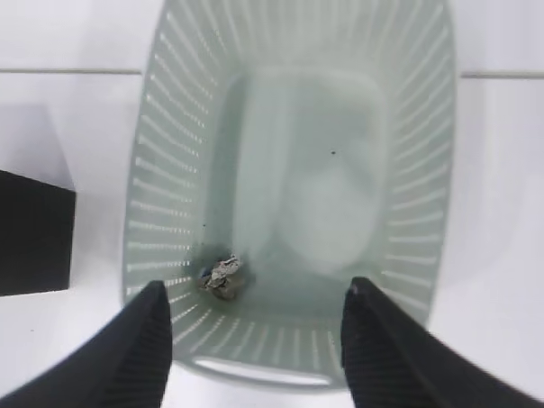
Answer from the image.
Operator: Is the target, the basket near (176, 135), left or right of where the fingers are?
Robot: left
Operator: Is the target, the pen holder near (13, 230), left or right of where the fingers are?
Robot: left
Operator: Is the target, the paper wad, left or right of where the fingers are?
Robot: left
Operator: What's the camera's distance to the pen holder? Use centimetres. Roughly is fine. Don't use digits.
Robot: twenty-six centimetres
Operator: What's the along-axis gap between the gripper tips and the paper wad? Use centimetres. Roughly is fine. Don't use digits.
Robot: fifteen centimetres
